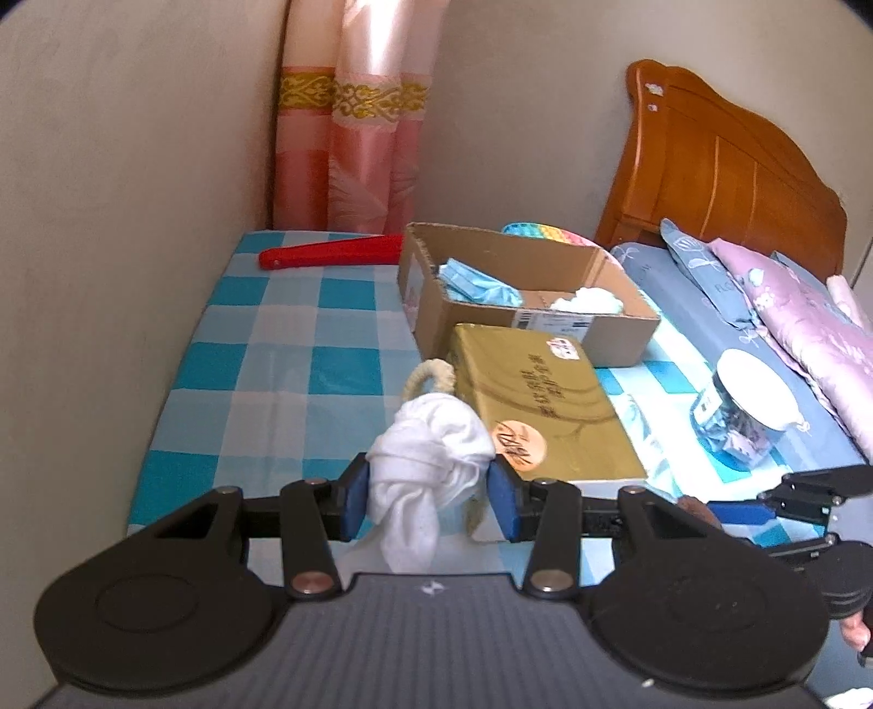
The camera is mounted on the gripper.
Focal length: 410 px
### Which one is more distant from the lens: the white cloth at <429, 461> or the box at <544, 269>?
box

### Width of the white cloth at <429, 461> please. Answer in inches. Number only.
1.4

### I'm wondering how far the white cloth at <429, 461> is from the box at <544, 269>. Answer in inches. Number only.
14.1

